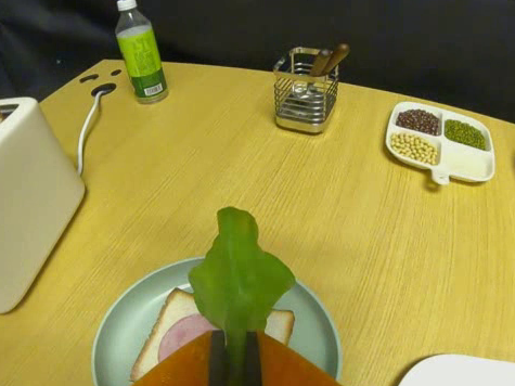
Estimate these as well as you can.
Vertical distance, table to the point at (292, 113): 30 mm.
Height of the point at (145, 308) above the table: 18 mm.
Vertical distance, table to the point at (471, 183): 0 mm.
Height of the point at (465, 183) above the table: 0 mm.
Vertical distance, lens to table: 303 mm.
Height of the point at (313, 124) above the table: 24 mm.
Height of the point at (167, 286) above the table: 23 mm.
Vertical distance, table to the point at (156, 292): 23 mm.
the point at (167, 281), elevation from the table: 27 mm.
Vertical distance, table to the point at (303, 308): 16 mm.
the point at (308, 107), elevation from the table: 45 mm.
